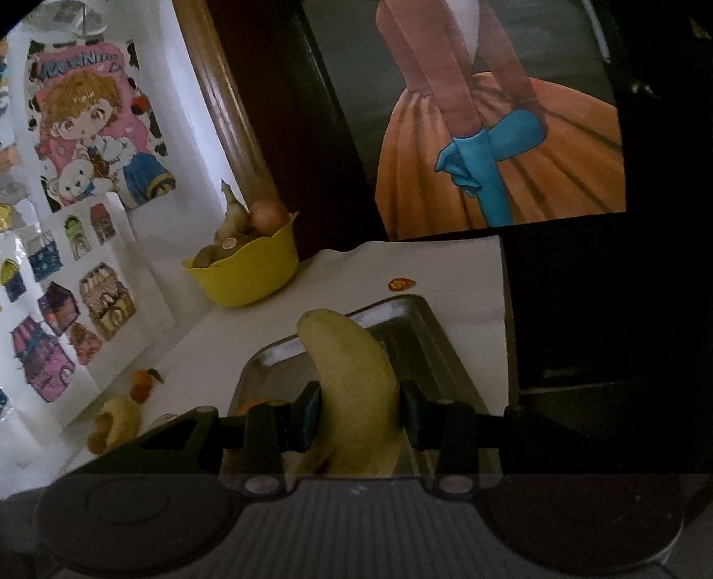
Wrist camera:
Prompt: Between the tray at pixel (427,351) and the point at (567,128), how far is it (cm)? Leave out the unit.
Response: 59.9

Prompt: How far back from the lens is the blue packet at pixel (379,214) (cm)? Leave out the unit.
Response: Blue packet not visible.

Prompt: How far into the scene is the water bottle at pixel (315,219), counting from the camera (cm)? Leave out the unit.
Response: Not visible.

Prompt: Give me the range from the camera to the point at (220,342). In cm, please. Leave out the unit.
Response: 44.5

